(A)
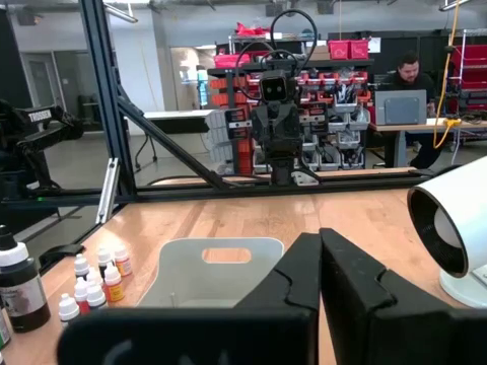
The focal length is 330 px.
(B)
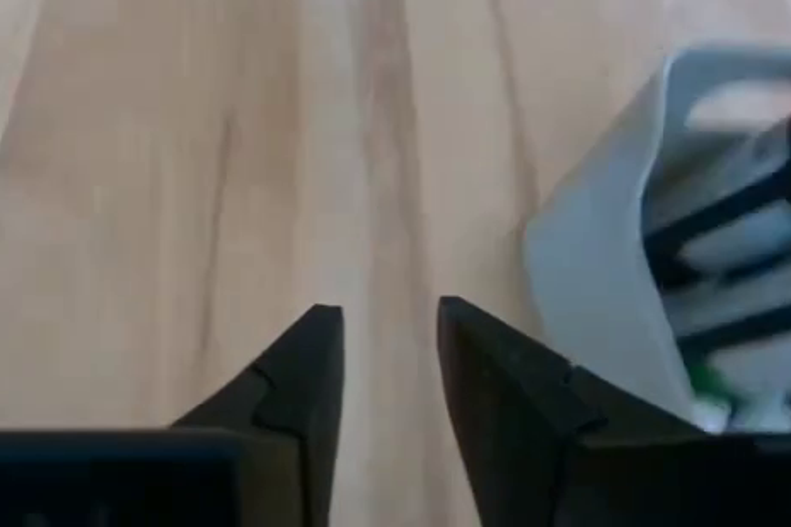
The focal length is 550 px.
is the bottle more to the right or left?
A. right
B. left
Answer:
A. right
